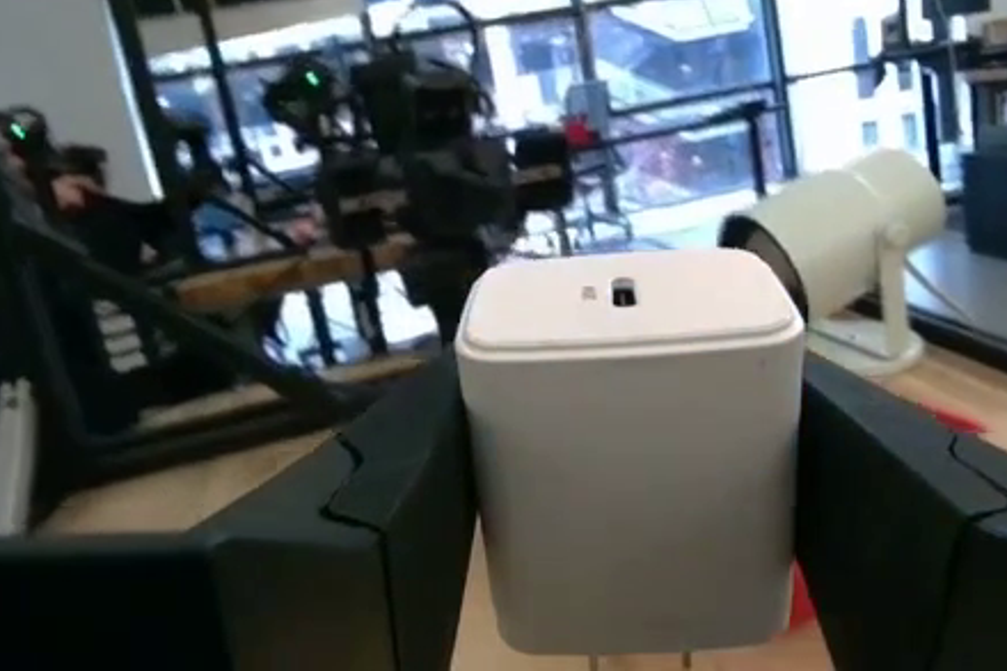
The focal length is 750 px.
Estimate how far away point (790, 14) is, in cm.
447.2
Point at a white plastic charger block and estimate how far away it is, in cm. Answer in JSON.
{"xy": [628, 385], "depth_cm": 8.2}
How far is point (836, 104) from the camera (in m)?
4.593
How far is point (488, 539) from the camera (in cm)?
9.1
